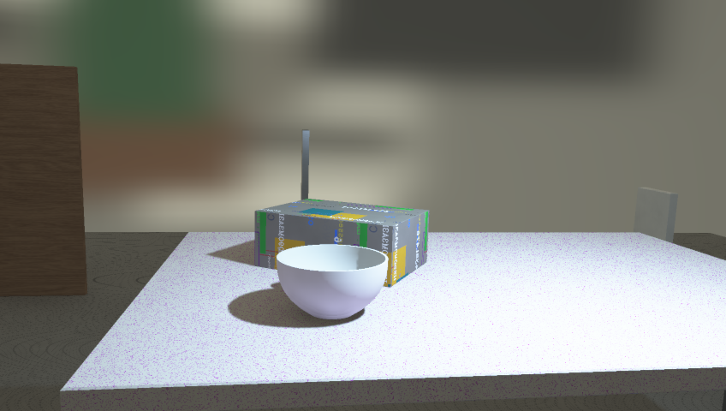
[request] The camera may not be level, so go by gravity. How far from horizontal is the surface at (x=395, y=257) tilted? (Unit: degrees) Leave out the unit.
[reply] 90
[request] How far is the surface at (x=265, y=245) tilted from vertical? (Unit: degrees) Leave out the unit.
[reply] 0
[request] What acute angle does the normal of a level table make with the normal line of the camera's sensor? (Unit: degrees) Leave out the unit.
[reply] 81
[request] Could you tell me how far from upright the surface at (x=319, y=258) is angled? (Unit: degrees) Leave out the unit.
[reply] 8
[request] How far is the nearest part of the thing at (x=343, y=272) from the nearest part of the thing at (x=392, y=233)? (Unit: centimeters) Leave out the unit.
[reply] 6.8
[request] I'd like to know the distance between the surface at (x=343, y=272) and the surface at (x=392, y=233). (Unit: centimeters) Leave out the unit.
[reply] 19.9
